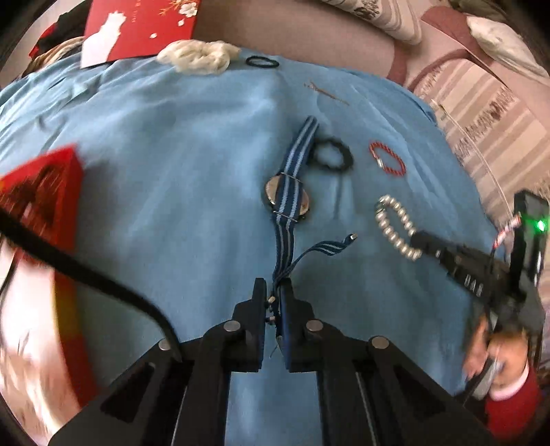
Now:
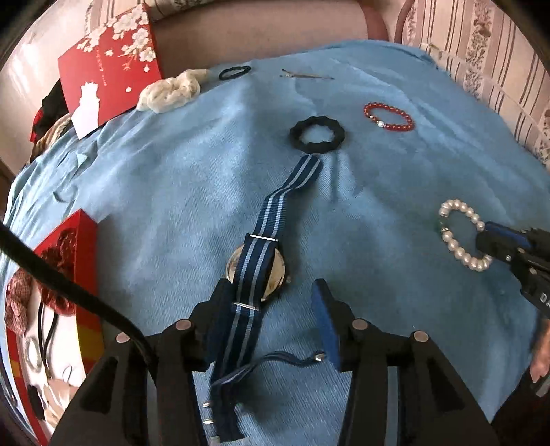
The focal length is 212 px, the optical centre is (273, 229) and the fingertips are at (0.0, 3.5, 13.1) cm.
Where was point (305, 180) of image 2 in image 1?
[313, 193]
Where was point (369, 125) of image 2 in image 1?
[369, 159]
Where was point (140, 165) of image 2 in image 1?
[150, 121]
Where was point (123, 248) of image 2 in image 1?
[116, 205]
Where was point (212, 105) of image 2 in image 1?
[237, 88]
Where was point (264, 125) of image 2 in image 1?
[287, 128]
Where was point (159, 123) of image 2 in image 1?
[176, 84]
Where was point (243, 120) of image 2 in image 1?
[269, 115]
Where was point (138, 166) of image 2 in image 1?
[147, 121]
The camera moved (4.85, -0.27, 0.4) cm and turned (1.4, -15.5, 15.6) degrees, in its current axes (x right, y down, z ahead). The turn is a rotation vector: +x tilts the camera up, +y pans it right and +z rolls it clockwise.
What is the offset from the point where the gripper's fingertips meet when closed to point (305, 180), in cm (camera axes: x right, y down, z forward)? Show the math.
Match in image 1: (313, 193)
Lens distortion: small
Corrected for the turn = (313, 193) rotated by (-1.4, 15.5, -15.6) degrees = (364, 177)
Shift in x = 364 - 305 = 59 px
Pixels from centre = 364 - 273 = 91 px
Depth = (focal length · move right - pixels from centre · move ahead) / shift = (212 · 4.85 - 91 · 0.4) / 59 = (1028.2 - 36.4) / 59 = 991.8 / 59 = 16.8 cm
Right of the camera = (x - centre x) · depth / focal length = (305 - 273) · 16.8 / 212 = 2.5 cm
Down from the camera = (y - centre y) · depth / focal length = (180 - 229) · 16.8 / 212 = -3.9 cm
From the fingertips = (right, down, depth) - fingertips = (2.5, -3.9, 16.8) - (0.0, 3.5, 13.1) = (2.5, -7.4, 3.7) cm
Is that point where the fingertips would close? no
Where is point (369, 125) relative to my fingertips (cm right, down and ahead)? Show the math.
Match in image 1: (369, 159)
Lens distortion: too large to triangulate
Depth ≈ 19.8 cm
Right of the camera ≈ 10.6 cm
Down from the camera ≈ -11.7 cm
From the fingertips = (right, down, depth) - fingertips = (10.6, -11.7, 19.8) - (0.0, 3.5, 13.1) = (10.6, -15.2, 6.7) cm
Is that point where the fingertips would close? no
